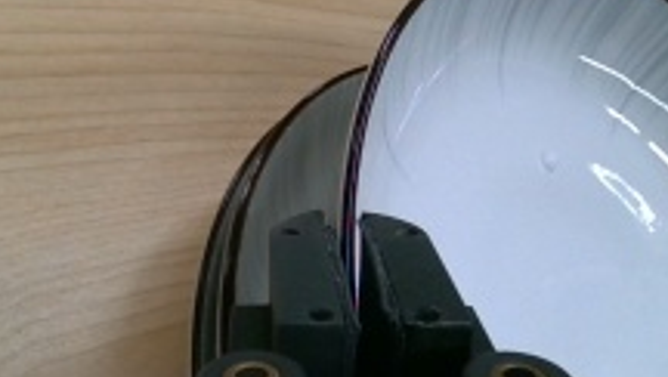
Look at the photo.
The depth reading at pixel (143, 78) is 7 inches.
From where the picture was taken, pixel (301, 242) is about 4 inches away.
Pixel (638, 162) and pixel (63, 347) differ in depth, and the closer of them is pixel (63, 347).
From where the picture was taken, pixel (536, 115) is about 7 inches away.
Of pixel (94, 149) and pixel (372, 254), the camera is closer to pixel (372, 254).
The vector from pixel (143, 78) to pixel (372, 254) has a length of 4 inches.
